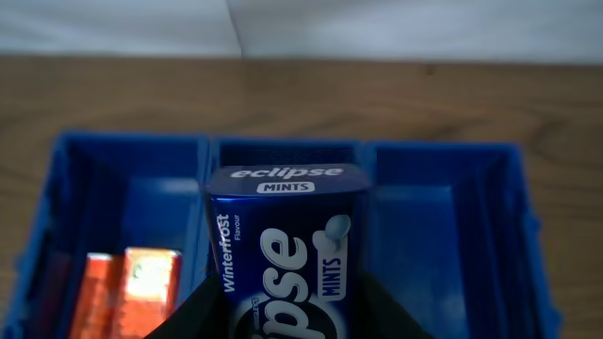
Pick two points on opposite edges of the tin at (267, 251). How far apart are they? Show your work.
Actual size: about 3.2 cm
Edge pixels: (213, 251), (359, 251)
Size in the image = 359 - 213 = 146 px
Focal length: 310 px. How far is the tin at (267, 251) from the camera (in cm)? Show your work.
Depth = focal length * actual size / size in the image = 310 * 3.2 / 146 = 6.8 cm
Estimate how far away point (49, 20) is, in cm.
27.9
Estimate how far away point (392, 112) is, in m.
0.30
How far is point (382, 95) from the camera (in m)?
0.31
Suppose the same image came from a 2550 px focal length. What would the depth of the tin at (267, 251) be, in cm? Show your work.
Depth = focal length * actual size / size in the image = 2550 * 3.2 / 146 = 55.9 cm
